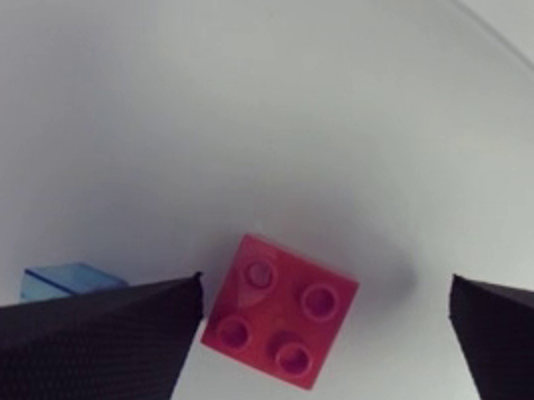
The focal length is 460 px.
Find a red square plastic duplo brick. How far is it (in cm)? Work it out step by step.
Position in the image: (281, 305)
Opposite edges: (222, 287), (334, 337)
Size in pixels = √((334 − 222)² + (337 − 287)²) = 123 px
Physical size ≈ 3.0 cm
Distance from the camera = focal length × physical size / size in pixels = 460 × 3.0 / 123 = 11.2 cm
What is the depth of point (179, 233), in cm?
12.9
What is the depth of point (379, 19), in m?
0.139
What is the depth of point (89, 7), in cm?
13.9
